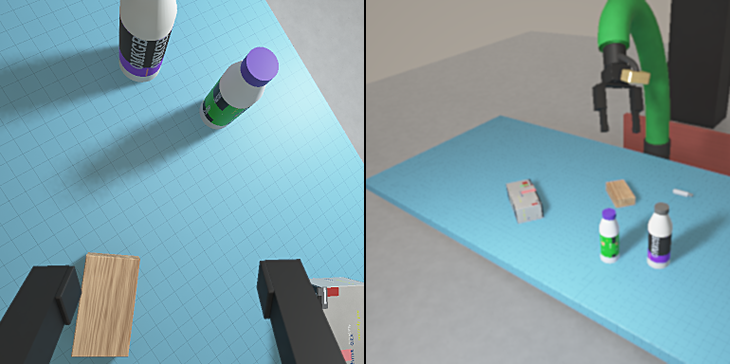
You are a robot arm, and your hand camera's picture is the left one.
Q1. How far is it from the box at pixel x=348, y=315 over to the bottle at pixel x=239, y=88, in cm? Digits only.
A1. 27.6

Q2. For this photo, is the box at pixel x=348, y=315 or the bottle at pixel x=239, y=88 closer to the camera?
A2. bottle

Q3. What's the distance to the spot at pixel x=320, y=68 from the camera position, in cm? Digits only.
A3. 129.4

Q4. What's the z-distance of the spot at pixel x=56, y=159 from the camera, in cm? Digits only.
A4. 33.6

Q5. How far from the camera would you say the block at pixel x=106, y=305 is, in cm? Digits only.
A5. 30.4

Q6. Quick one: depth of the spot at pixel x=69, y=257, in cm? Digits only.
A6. 32.8

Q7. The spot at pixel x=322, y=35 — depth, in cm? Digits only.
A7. 131.6

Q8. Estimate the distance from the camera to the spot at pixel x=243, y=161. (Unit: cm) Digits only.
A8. 38.0

